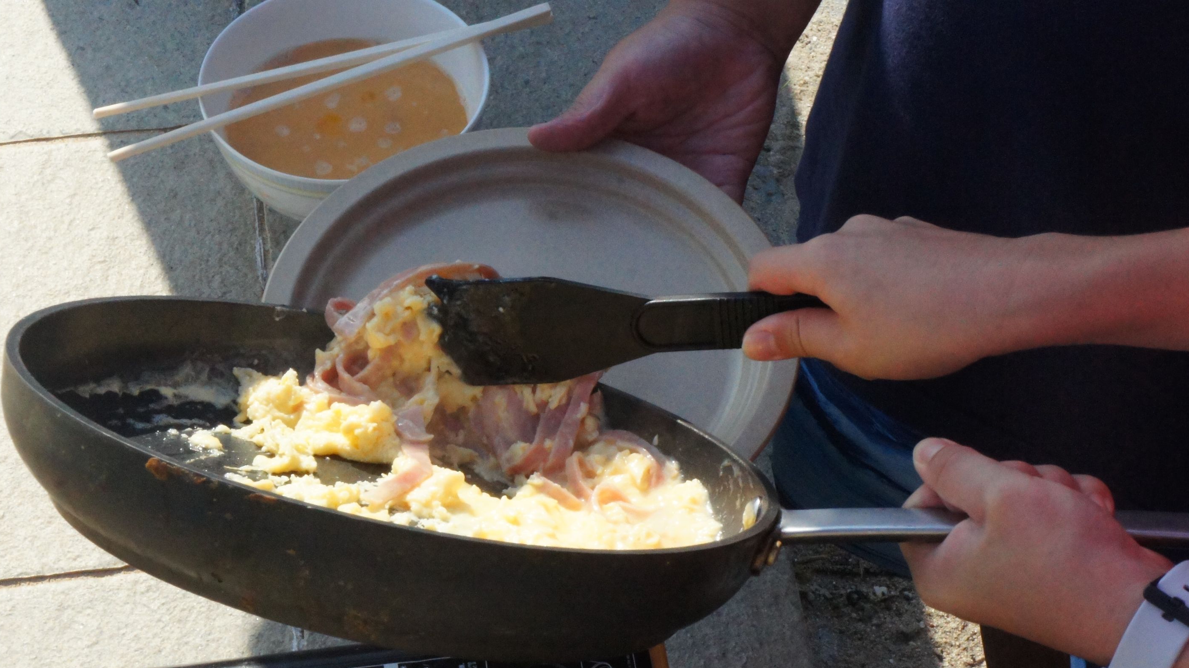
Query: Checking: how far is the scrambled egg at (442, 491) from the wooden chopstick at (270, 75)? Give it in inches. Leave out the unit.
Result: 12.4
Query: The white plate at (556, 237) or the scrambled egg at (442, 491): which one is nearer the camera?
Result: scrambled egg
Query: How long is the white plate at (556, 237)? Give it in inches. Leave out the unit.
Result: 8.6
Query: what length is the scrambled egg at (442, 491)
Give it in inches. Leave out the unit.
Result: 7.2
